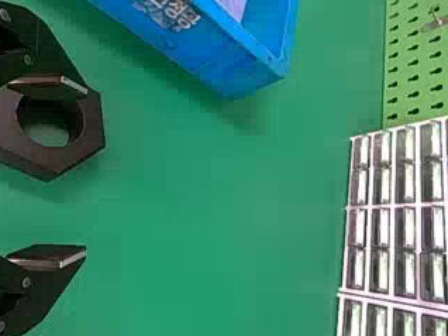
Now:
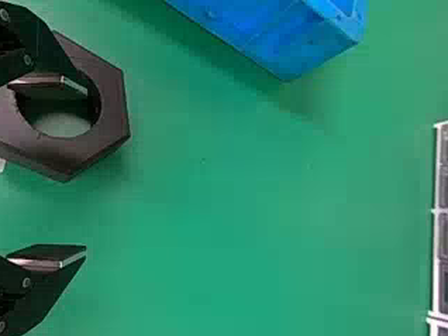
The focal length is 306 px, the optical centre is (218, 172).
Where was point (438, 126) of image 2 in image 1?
[353, 139]
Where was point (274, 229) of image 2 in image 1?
[217, 221]
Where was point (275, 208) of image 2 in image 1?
[219, 204]
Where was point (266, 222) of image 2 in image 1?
[211, 215]
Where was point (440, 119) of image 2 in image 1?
[355, 133]
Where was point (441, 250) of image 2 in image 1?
[350, 239]
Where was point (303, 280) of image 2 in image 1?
[240, 262]
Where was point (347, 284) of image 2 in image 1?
[275, 266]
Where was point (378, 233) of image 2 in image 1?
[301, 225]
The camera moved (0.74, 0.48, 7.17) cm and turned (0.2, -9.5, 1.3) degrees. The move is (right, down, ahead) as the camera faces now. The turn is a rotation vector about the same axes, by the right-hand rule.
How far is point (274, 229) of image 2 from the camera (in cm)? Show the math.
In image 1: (217, 221)
Lens distortion: small
Without the rotation = (217, 221) rotated by (-0.2, 9.5, -1.3) degrees = (269, 222)
Shift in y = 222 - 229 = -7 px, too small to triangulate
Depth by eye: about 33.3 cm
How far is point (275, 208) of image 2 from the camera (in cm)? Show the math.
In image 1: (219, 204)
Lens distortion: small
Without the rotation = (219, 204) rotated by (-0.2, 9.5, -1.3) degrees = (271, 205)
Shift in x = 271 - 275 = -4 px, too small to triangulate
Depth by eye: about 33.8 cm
